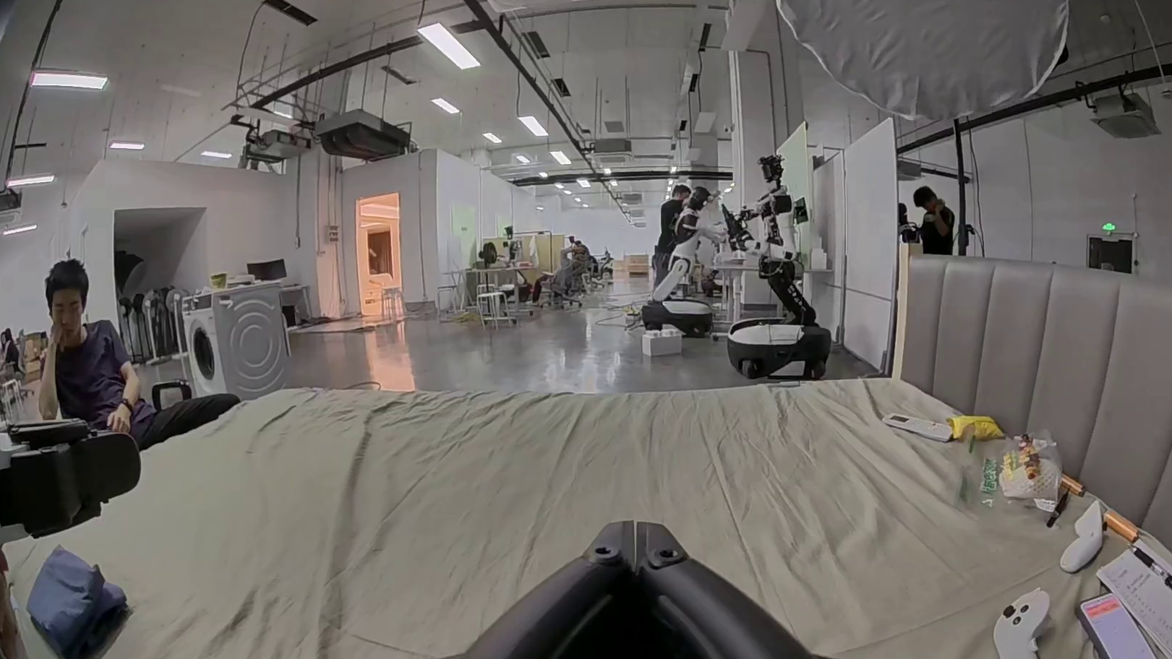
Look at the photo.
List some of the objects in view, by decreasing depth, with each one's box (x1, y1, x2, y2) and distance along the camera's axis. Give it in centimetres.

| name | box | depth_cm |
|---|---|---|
| ceiling air conditioner | [315, 109, 418, 161] | 504.4 |
| yellow packet | [948, 415, 1004, 442] | 59.7 |

